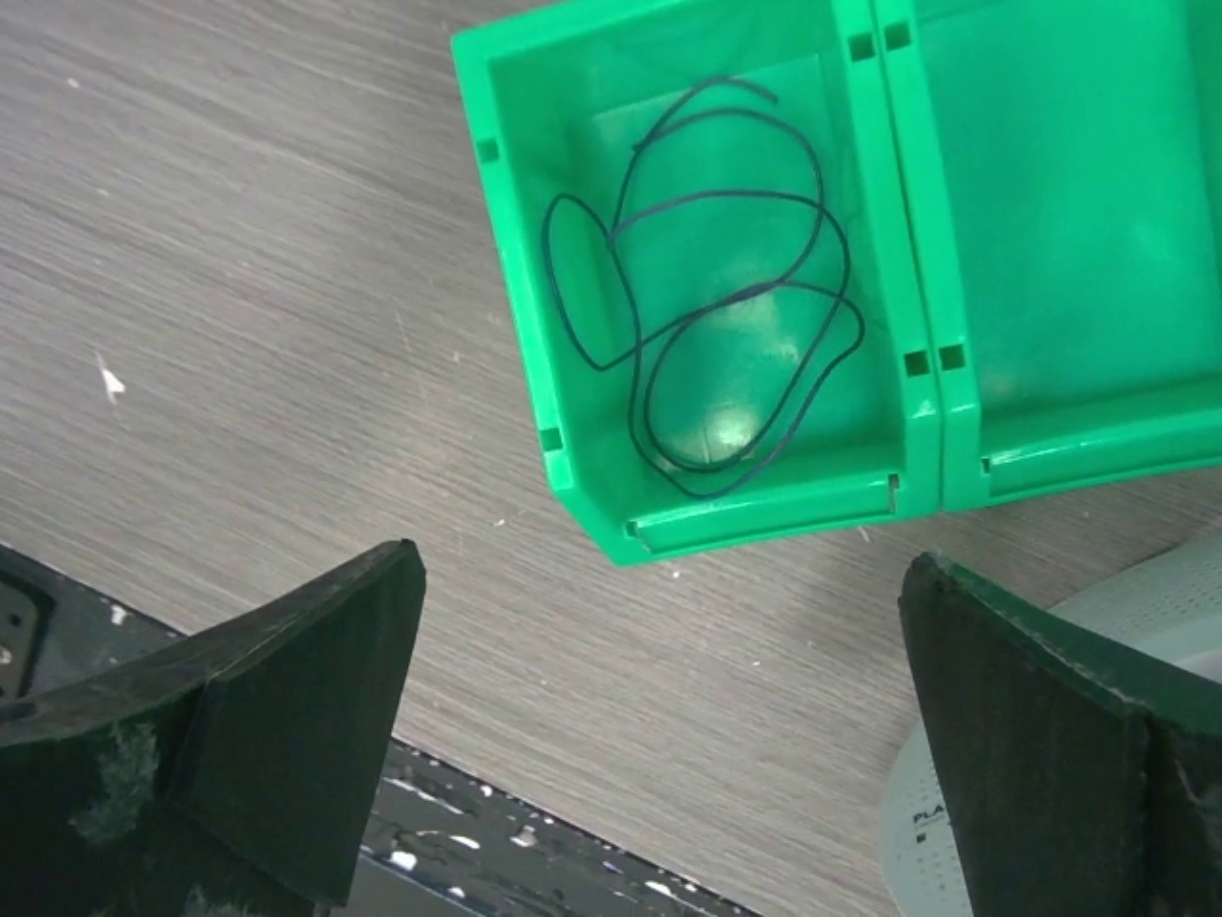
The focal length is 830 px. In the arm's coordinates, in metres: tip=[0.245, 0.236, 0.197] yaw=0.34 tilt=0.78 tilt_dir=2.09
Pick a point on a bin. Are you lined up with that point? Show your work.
Bin: at (758, 514)
Spot straight below the gripper: (739, 466)
Error right in the picture ≈ 0.009 m
Error up in the picture ≈ -0.015 m
Picture right, in the arm's axes = (cos(yaw), sin(yaw)) = (cos(0.34), sin(0.34)) = (0.943, 0.333)
Picture up, in the arm's axes = (-sin(yaw), cos(yaw)) = (-0.333, 0.943)
Move = error right × picture right + error up × picture up = 0.009 × (0.943, 0.333) + (-0.015) × (-0.333, 0.943) = (0.013, -0.011) m
Goal = tip + move = (0.245, 0.236) + (0.013, -0.011) = (0.258, 0.225) m
Distance to move = √(0.013² + (-0.011)²) = 0.017 m
Lined up (within 0.02 m)? 0.017 < 0.02, so yes
